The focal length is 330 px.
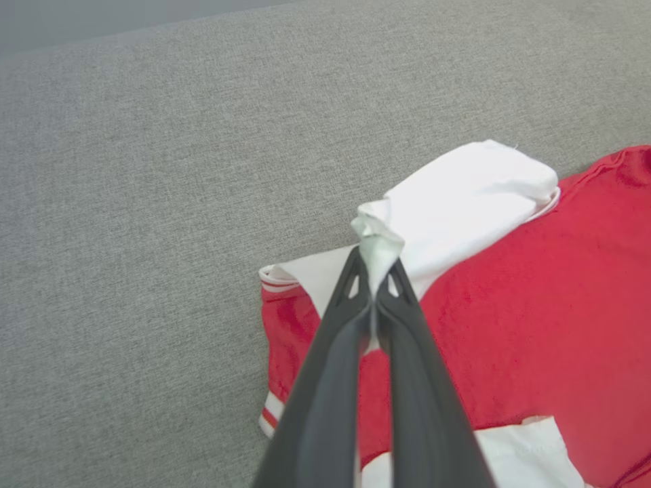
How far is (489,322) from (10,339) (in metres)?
0.259

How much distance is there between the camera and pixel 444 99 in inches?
9.16

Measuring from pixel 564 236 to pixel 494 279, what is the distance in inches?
2.43

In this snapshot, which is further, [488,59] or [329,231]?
[488,59]

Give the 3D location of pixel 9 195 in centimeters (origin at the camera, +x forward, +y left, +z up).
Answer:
(20.5, 18.6, 2.9)

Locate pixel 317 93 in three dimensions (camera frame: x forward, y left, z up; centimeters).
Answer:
(23.1, 0.5, 10.6)

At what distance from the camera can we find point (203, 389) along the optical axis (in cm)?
17.7

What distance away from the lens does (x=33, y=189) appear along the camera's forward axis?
0.206 m

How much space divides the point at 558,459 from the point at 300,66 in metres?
0.293

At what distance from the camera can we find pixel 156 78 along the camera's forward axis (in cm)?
23.4

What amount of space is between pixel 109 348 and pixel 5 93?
0.195 m

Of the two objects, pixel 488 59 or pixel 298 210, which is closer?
pixel 298 210

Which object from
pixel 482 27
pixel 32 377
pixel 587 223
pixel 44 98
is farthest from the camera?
pixel 482 27

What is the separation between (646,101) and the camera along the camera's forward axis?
24.4 centimetres

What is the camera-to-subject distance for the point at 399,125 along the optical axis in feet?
0.735

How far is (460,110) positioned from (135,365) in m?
0.257

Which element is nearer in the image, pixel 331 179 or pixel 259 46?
pixel 331 179

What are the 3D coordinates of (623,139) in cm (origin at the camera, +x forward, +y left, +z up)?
(22.9, -23.4, 8.2)

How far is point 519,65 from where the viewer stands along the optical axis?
24.9cm

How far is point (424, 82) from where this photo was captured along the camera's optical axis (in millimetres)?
238

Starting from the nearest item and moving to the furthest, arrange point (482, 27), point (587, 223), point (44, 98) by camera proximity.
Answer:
point (587, 223)
point (44, 98)
point (482, 27)

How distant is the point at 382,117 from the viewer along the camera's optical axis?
8.89 inches

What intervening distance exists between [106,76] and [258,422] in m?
0.246
